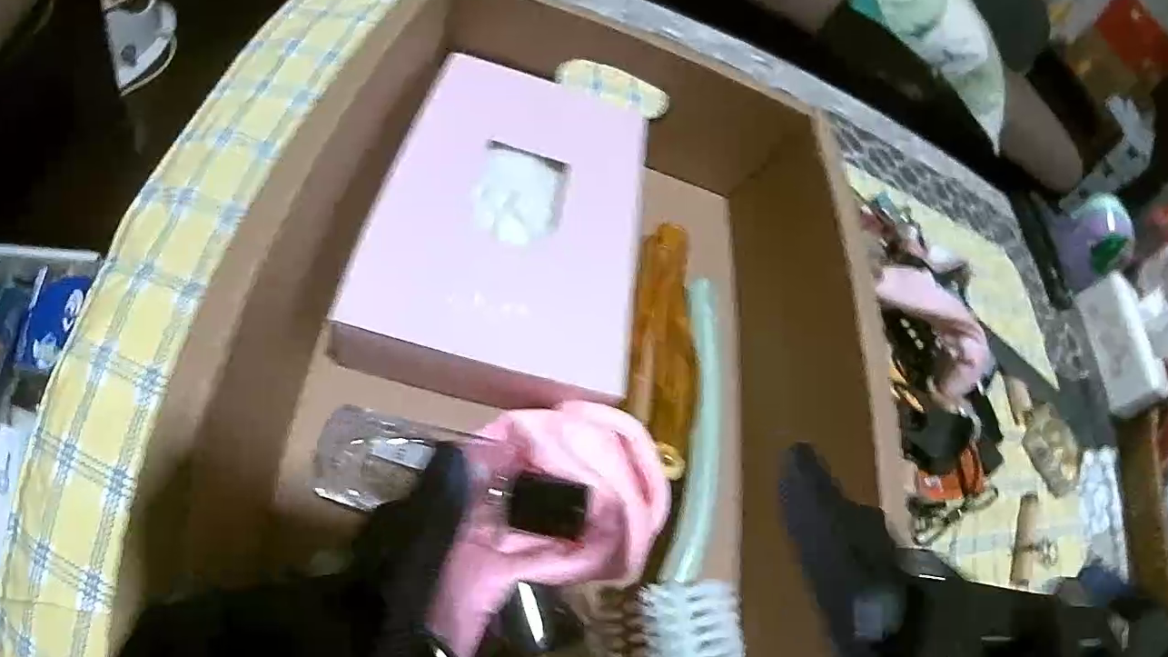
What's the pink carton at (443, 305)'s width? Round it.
5in

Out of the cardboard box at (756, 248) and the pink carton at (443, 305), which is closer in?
the pink carton

